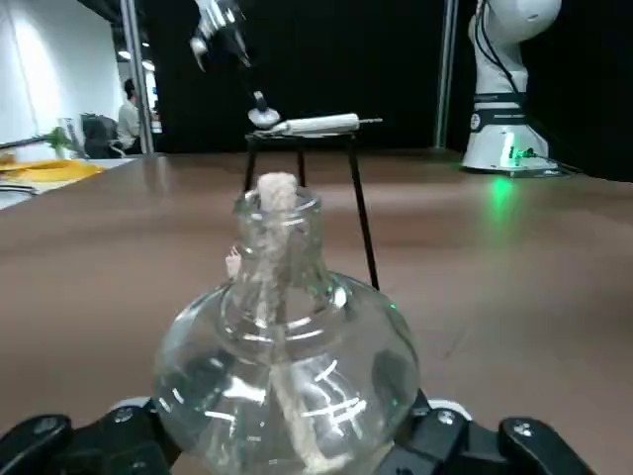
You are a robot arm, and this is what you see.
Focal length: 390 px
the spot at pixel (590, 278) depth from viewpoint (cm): 34.0
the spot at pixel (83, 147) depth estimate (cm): 120.1
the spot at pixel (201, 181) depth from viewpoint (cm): 85.2
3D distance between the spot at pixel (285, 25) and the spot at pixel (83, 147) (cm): 81.0
